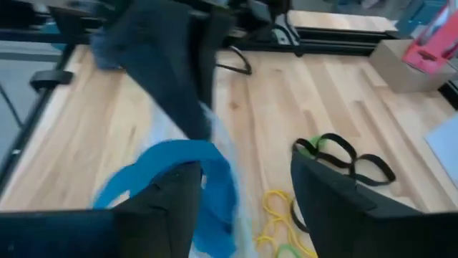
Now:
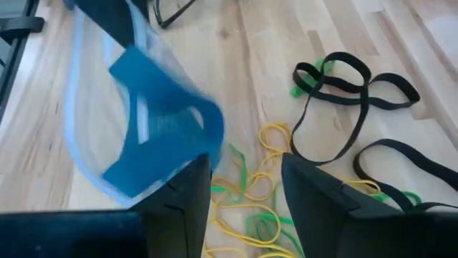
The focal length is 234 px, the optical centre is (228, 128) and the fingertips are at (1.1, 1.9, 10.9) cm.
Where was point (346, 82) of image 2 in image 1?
[336, 158]
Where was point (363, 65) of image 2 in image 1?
[350, 145]
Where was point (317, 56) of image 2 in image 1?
[311, 133]
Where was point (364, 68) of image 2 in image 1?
[350, 148]
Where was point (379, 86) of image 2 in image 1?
[363, 164]
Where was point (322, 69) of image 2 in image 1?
[317, 146]
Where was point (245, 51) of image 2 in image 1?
[251, 123]
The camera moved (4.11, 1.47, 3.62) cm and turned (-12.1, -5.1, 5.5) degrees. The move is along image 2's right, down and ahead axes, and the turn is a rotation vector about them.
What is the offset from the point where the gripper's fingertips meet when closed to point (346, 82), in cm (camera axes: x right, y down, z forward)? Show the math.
Match in image 1: (336, 158)
Lens distortion: small
Without the rotation = (336, 158) rotated by (12.1, 5.1, -5.5) degrees = (363, 97)
Shift in x = 363 - 346 = 17 px
Pixels from centre = 363 - 228 = 135 px
Depth = (focal length * move right - pixels from centre * move ahead) / shift = (234 * 4.11 - 135 * 3.62) / 17 = (961.74 - 488.7) / 17 = 473.04 / 17 = 27.8 cm
Right of the camera = (x - centre x) * depth / focal length = (346 - 228) * 27.8 / 234 = 14.0 cm
Down from the camera = (y - centre y) * depth / focal length = (82 - 128) * 27.8 / 234 = -5.5 cm
Offset = (right, down, depth) - fingertips = (14.0, -5.5, 27.8) - (1.1, 1.9, 10.9) = (12.9, -7.4, 16.9) cm
Between the fingers? no
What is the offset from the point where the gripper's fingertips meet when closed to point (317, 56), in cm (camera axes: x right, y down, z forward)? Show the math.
Match in image 1: (311, 133)
Lens distortion: small
Without the rotation = (311, 133) rotated by (12.1, 5.1, -5.5) degrees = (335, 73)
Shift in x = 335 - 317 = 18 px
Pixels from centre = 335 - 228 = 107 px
Depth = (focal length * move right - pixels from centre * move ahead) / shift = (234 * 4.11 - 107 * 3.62) / 18 = (961.74 - 387.34) / 18 = 574.4 / 18 = 31.9 cm
Right of the camera = (x - centre x) * depth / focal length = (317 - 228) * 31.9 / 234 = 12.1 cm
Down from the camera = (y - centre y) * depth / focal length = (56 - 128) * 31.9 / 234 = -9.8 cm
Offset = (right, down, depth) - fingertips = (12.1, -9.8, 31.9) - (1.1, 1.9, 10.9) = (11.0, -11.7, 21.0) cm
Between the fingers? no
